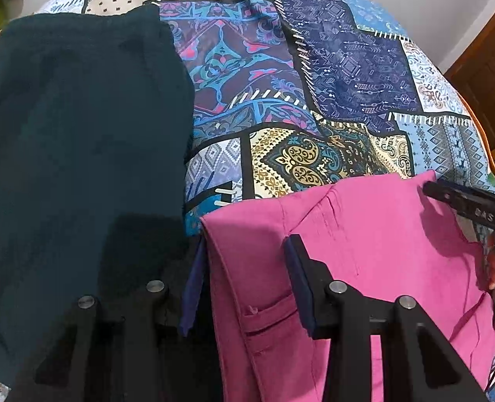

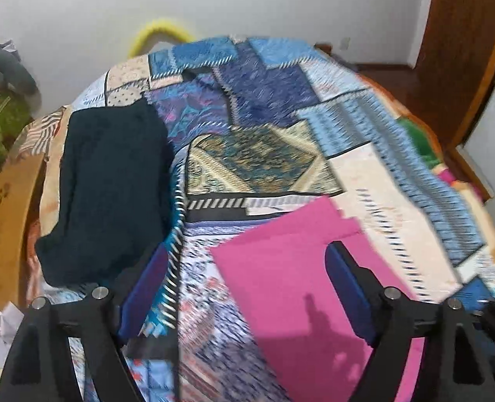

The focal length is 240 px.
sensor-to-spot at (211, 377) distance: 17 cm.
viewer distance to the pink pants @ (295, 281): 23 cm.
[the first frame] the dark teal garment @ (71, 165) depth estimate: 11 cm.
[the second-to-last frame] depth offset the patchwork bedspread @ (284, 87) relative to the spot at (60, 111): 10 cm.
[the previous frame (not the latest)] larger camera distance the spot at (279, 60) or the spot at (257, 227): The spot at (279, 60).
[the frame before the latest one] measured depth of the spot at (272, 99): 19 cm.
